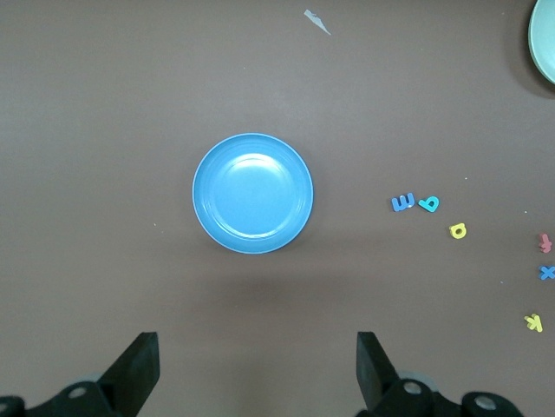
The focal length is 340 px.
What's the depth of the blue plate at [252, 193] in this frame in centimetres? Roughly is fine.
56 centimetres

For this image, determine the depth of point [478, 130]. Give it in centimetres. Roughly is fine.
55 centimetres

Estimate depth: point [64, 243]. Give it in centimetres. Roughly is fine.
59 centimetres

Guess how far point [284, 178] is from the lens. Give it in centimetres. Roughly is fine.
56 centimetres

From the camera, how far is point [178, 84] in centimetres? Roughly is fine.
55 centimetres

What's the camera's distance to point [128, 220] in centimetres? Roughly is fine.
58 centimetres

